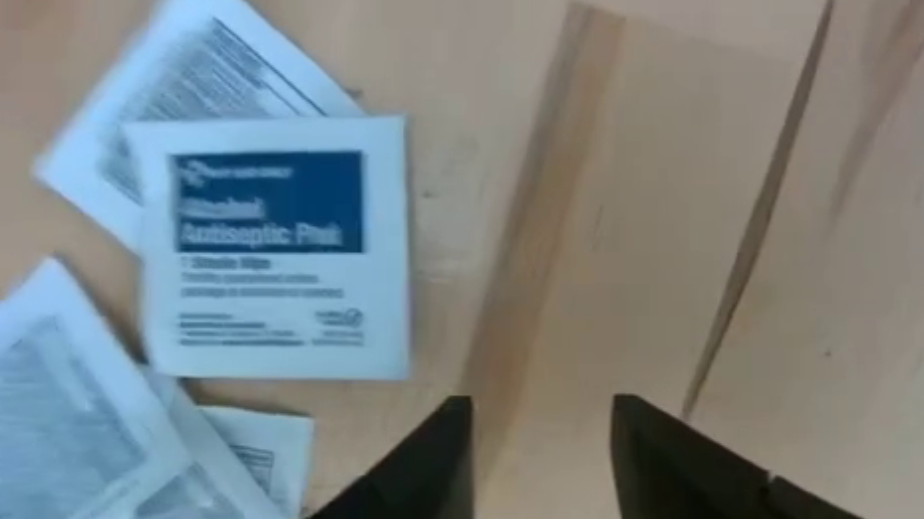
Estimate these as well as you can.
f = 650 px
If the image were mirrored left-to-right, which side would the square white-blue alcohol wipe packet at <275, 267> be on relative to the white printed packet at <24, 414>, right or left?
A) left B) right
A) left
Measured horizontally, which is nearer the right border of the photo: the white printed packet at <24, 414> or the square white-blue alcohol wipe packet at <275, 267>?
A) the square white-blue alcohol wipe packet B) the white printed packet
A) the square white-blue alcohol wipe packet
